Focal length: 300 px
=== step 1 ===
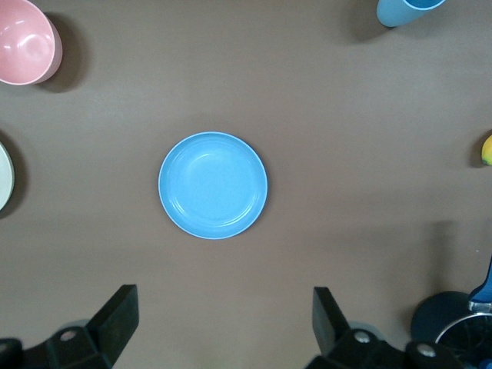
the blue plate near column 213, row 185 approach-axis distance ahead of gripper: 0.403 m
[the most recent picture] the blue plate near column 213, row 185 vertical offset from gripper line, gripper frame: Up: 0.013 m
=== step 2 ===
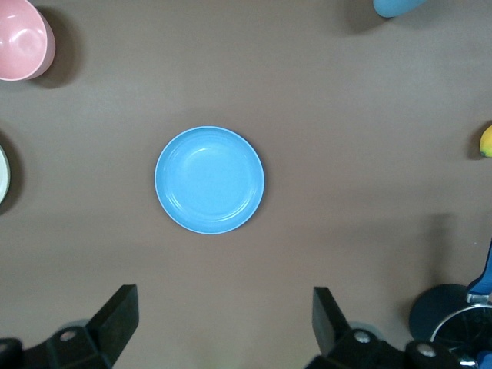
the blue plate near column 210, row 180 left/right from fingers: Left: 0.056 m
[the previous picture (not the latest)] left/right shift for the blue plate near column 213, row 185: Left: 0.051 m
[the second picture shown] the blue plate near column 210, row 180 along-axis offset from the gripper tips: 0.402 m
